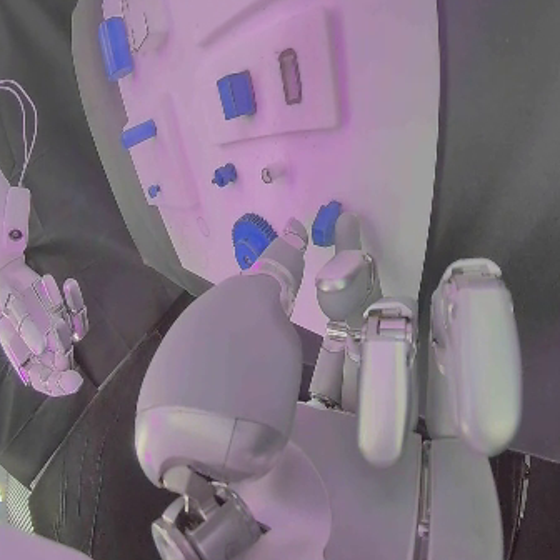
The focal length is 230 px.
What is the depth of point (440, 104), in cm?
8.8
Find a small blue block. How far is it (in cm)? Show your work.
Pixel: (235, 90)
Edge pixels: (232, 74), (242, 116)
Size in the image = √((242 − 232)² + (116 − 74)²) = 43 px
Real size ≈ 2.3 cm
Depth = focal length × real size ÷ size in the image = 230 × 2.3 ÷ 43 = 12.3 cm
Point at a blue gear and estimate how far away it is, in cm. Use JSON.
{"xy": [252, 234], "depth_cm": 19.1}
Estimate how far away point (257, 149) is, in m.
0.158
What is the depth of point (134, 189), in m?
0.384
